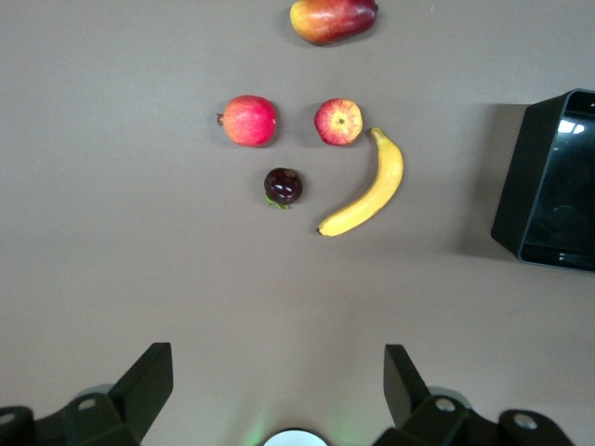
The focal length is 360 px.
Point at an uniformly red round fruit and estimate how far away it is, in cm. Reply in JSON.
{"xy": [248, 116], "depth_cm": 51.4}
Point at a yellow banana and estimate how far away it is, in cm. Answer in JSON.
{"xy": [363, 209], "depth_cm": 57.1}
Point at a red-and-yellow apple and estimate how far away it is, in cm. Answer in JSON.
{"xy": [337, 118], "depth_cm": 51.5}
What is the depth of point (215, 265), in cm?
64.1
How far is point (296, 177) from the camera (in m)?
0.557
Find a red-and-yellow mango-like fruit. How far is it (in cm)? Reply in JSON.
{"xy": [323, 22], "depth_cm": 49.9}
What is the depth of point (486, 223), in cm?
61.0
